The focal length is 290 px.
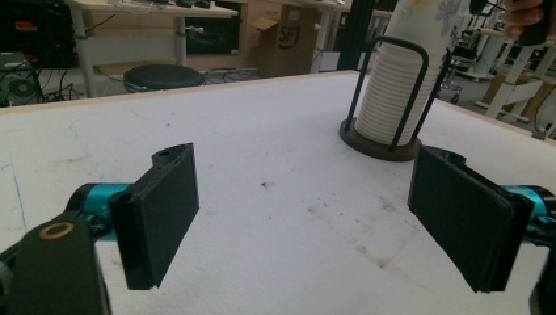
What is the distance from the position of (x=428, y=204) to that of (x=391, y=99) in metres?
0.260

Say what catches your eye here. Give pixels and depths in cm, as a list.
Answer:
- holder (379, 141): 35.3 cm

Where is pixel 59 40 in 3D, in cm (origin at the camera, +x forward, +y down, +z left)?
(221.1, -92.2, 171.3)

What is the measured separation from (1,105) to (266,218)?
1.641 m

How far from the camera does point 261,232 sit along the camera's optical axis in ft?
0.708

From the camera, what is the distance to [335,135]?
38.2 cm

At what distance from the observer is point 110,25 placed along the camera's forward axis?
1862 mm

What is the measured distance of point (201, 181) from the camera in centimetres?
25.9

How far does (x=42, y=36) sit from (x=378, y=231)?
9.445 ft

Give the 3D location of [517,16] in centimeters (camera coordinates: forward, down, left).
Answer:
(29.9, -14.9, -25.3)

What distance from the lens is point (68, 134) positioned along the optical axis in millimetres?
296

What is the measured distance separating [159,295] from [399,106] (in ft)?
0.978

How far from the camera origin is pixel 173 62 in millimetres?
2022

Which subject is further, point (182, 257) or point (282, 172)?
point (282, 172)

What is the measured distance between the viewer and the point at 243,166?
290 mm

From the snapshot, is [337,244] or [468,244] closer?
[468,244]

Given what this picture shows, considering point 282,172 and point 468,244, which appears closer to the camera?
point 468,244

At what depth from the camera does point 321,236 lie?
22.1 centimetres
